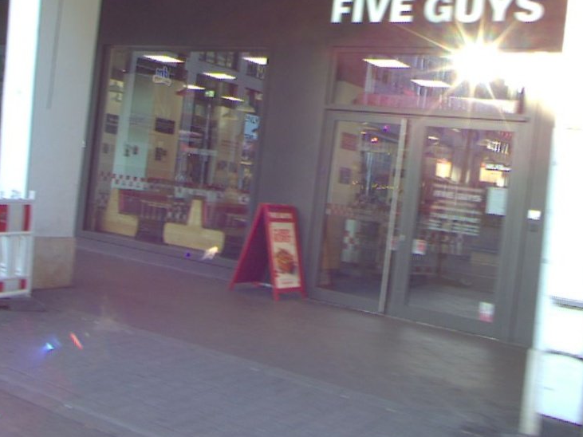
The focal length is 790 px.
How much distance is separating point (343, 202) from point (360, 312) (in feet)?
14.8

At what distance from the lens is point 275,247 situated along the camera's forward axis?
10.1 metres

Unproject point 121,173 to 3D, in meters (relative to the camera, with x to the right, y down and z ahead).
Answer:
(-3.58, -0.91, 16.49)

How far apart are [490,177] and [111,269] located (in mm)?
18606

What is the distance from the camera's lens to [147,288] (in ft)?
31.6

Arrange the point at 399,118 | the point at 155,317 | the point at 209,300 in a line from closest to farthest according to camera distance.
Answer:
the point at 155,317 → the point at 209,300 → the point at 399,118

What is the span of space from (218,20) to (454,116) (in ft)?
13.2

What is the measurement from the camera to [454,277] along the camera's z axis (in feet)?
48.1

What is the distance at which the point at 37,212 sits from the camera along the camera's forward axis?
8144mm

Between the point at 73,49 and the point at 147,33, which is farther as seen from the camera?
the point at 147,33

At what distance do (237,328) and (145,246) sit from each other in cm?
460

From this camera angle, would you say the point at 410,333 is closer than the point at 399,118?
Yes

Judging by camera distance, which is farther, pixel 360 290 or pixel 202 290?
pixel 360 290

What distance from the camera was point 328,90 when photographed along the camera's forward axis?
10.4 metres

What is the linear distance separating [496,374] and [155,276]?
5071 millimetres

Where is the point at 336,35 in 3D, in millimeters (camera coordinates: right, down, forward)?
(593, -2325, 10337)

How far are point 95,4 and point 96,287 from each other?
3.13 m

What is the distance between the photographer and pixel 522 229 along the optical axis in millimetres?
8962

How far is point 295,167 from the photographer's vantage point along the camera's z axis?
1065 cm

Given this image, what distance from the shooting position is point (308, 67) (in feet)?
34.8

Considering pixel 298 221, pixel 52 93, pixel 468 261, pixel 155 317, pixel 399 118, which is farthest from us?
pixel 468 261

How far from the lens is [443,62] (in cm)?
1132

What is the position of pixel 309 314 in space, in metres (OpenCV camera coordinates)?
(0.21, 1.08, 9.23)
